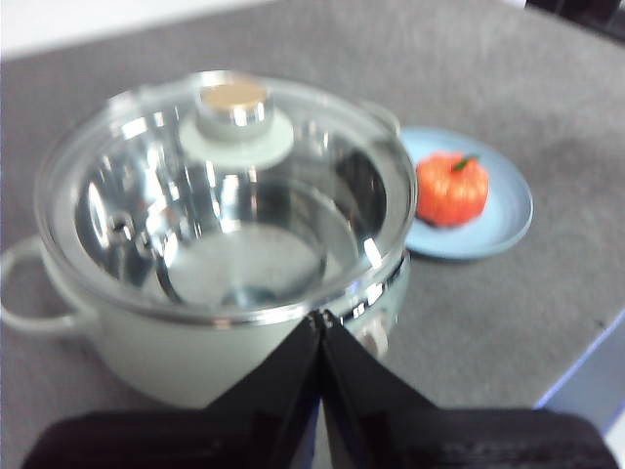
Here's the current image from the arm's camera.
1. Distance of pixel (600, 252) from camera < 300 millimeters? Yes or no?
no
2. Distance of pixel (196, 362) from camera < 400 millimeters? Yes or no?
yes
3. Distance of pixel (328, 131) from camera < 700 millimeters? Yes or no?
yes
4. Distance of pixel (271, 242) from camera < 300 millimeters? Yes or no?
no
5. Distance of pixel (15, 332) from camera < 200 millimeters? Yes or no?
no
6. Distance of pixel (438, 83) from camera < 1500 millimeters? Yes or no?
yes
7. What's the depth of pixel (604, 318) in this frame (mm)? No need to be exact. Answer in a sentence.
Relative to the camera, pixel (604, 318) sits at a depth of 400 millimeters.
